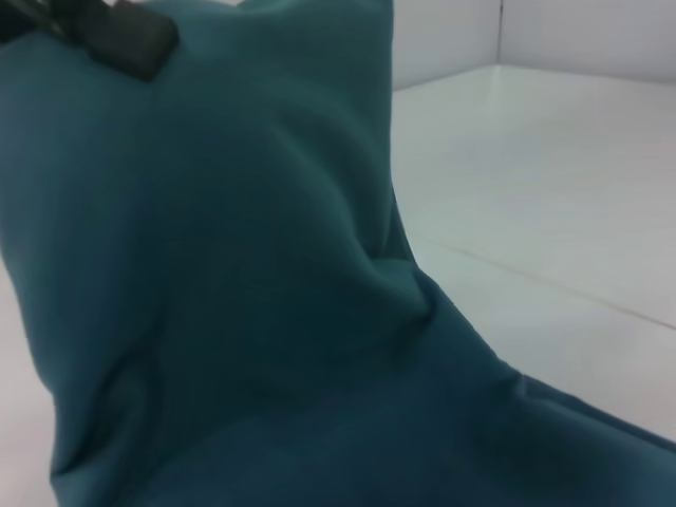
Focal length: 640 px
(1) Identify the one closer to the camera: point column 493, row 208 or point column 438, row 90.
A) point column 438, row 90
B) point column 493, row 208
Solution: B) point column 493, row 208
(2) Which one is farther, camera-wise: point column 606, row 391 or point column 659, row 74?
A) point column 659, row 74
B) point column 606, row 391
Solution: A) point column 659, row 74
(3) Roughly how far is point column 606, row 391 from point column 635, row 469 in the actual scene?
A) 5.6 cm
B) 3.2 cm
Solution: A) 5.6 cm
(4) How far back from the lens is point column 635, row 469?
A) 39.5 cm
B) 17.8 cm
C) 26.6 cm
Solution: C) 26.6 cm
